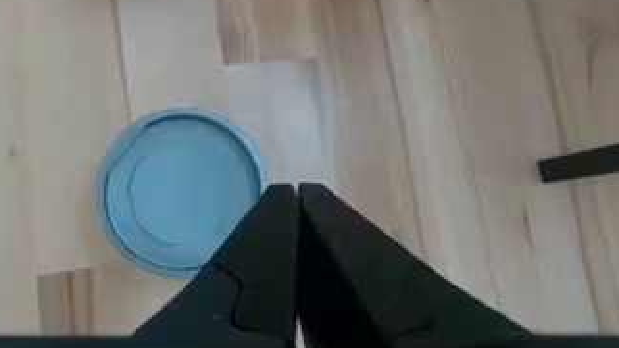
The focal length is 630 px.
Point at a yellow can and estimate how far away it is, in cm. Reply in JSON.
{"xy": [181, 189], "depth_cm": 24.4}
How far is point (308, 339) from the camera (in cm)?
9.2
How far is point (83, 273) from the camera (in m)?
0.257
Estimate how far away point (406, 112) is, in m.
0.289
